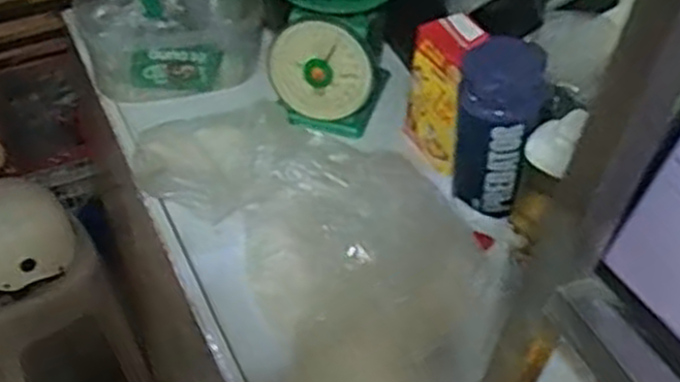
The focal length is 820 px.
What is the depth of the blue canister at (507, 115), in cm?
91.0
